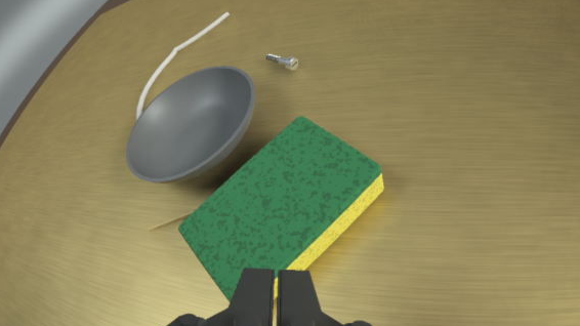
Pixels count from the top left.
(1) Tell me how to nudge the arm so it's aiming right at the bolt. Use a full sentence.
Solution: Centering the claw on the bolt means moving it 7 mm to the right and 85 mm up.
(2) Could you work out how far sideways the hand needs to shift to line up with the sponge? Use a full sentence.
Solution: For the fingers to line up with the sponge, the hand should shift 2 mm to the right.
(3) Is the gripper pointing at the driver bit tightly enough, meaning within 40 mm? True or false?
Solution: false
